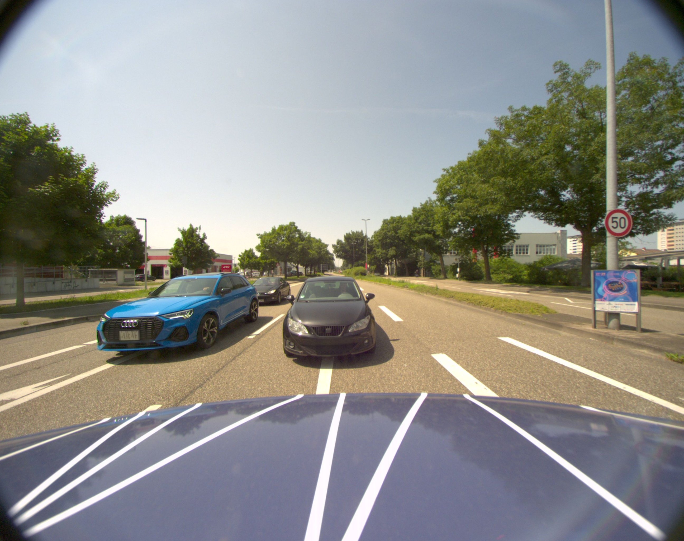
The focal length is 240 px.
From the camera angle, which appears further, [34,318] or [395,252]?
[395,252]

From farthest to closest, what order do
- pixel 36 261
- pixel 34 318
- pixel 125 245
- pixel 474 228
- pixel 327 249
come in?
pixel 327 249, pixel 125 245, pixel 474 228, pixel 36 261, pixel 34 318

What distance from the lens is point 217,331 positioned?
5.48m

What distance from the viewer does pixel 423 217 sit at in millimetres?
40266

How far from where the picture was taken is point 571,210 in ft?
55.2

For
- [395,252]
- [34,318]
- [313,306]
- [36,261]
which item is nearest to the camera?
[313,306]

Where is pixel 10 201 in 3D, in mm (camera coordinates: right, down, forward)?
(-12474, -2674, 9010)

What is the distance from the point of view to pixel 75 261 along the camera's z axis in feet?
39.8

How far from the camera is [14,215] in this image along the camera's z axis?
8881 mm

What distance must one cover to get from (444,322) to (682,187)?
17008 millimetres

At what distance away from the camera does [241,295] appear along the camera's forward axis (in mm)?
7056

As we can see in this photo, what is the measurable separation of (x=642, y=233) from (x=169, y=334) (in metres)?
25.0

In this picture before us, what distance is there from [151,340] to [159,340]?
4.4 inches

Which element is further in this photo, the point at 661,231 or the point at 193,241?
the point at 193,241

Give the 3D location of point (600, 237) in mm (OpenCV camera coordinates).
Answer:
(18145, -2535, 16948)

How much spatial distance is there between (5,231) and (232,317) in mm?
11041

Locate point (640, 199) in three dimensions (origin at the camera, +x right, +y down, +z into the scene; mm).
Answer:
(15280, -3790, 12365)

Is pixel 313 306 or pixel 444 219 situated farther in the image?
pixel 444 219

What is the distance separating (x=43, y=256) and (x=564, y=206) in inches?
1197

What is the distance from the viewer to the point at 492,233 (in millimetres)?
25408

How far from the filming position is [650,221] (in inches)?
613

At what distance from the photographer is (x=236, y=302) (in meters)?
6.45

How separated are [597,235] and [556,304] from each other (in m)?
9.89
